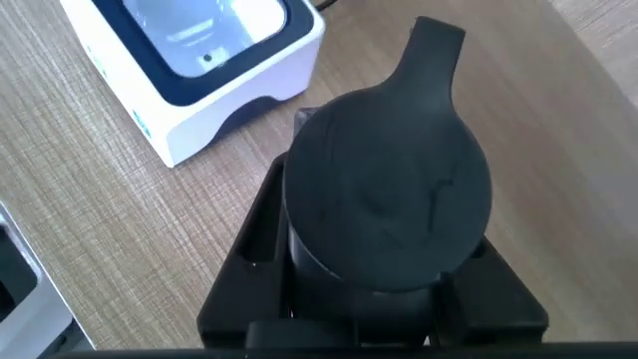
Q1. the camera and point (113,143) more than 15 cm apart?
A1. Yes

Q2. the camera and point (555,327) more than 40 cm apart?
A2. No

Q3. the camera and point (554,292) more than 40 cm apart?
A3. No

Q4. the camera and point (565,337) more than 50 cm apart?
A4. No

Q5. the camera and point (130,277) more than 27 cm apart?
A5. No

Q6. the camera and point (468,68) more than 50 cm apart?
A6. No

